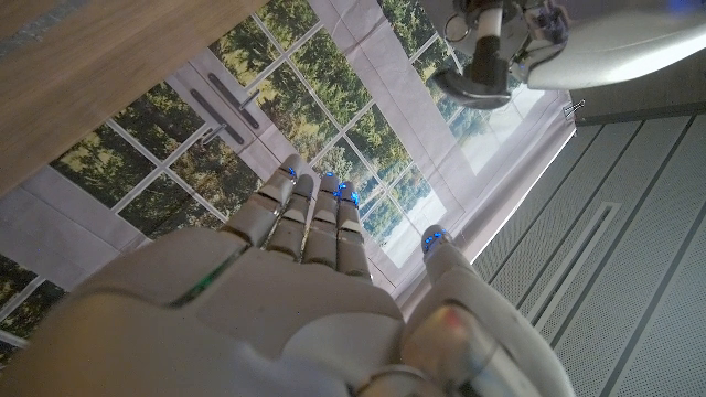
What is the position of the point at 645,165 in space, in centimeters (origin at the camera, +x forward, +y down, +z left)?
(139.9, -21.6, -163.2)

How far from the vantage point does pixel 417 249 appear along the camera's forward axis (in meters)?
0.771

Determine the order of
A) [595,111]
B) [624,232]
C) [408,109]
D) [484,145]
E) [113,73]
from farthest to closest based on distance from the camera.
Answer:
[595,111] → [624,232] → [484,145] → [408,109] → [113,73]

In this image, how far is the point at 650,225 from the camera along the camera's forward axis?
3.971 feet

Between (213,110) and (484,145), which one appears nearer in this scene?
(213,110)

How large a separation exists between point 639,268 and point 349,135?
145.5 cm

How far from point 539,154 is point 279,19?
94.5 centimetres

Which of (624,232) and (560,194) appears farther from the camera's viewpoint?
(560,194)

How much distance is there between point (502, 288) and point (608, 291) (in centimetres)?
42.4

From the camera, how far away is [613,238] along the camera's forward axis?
125.6cm

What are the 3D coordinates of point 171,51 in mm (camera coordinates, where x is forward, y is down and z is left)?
(408, -238, 307)

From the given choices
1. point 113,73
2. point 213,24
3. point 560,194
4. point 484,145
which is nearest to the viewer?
point 113,73

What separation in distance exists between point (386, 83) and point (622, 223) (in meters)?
1.489

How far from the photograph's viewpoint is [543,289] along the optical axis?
4.173ft

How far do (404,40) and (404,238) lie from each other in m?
0.504

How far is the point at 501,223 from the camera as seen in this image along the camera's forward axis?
33.59 inches

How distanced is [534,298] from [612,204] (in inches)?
26.69

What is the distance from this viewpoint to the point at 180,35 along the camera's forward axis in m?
0.392

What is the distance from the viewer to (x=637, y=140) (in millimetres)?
1522

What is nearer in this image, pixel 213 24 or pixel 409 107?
pixel 213 24

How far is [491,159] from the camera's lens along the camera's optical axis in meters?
0.829

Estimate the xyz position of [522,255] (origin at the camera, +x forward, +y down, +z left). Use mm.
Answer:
(1445, 259, -965)

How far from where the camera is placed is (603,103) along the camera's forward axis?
5.630ft
